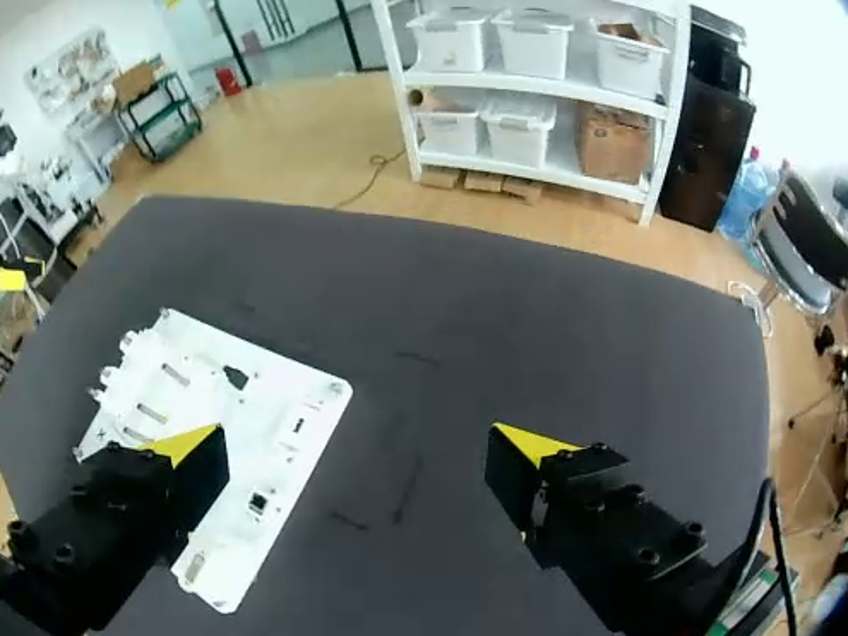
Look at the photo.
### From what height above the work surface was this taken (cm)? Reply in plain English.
The camera is at 30.4 centimeters.

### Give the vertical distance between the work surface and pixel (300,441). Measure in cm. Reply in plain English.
Its height is 3.0 centimeters.

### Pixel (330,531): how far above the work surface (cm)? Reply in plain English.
It's 0.0 centimeters up.

